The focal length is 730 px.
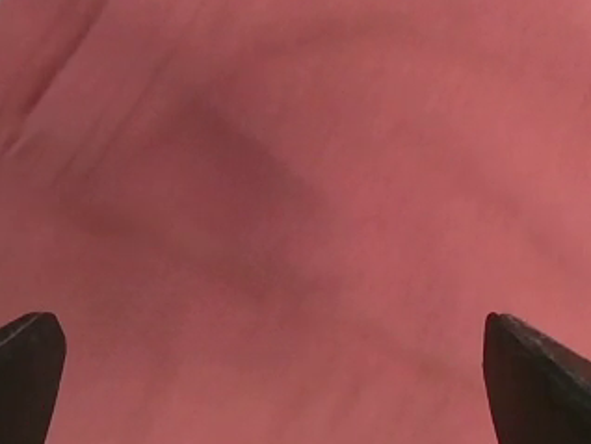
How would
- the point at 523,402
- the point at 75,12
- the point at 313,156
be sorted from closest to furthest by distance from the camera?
1. the point at 523,402
2. the point at 75,12
3. the point at 313,156

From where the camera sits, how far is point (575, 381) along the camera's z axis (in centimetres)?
10.2

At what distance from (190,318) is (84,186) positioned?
48mm

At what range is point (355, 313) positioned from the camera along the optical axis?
220 mm

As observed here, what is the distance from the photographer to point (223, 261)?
0.682 feet

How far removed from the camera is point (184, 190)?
7.88 inches

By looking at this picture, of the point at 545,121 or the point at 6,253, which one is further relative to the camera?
the point at 545,121

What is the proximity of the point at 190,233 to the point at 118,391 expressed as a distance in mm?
51

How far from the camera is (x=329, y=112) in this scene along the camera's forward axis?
20.5cm

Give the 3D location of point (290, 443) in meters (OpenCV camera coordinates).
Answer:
(-0.001, 0.068, 0.225)

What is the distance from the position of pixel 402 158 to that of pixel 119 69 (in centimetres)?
8.4

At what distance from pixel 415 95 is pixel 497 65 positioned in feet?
0.09

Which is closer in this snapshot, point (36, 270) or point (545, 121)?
point (36, 270)

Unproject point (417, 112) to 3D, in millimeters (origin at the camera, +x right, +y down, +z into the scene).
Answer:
(36, -32, 211)

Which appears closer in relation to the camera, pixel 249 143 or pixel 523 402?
pixel 523 402

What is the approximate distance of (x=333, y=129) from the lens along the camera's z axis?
0.677 feet

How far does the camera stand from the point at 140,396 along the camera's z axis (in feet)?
0.70

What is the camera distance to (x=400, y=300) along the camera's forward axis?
0.729 ft

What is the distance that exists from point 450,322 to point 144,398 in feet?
0.32

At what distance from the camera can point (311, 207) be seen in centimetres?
21.0

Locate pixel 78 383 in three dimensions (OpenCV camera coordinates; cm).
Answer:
(-6.2, 4.6, 20.7)

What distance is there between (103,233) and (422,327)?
0.330 ft

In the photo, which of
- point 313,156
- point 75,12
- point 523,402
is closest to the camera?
point 523,402
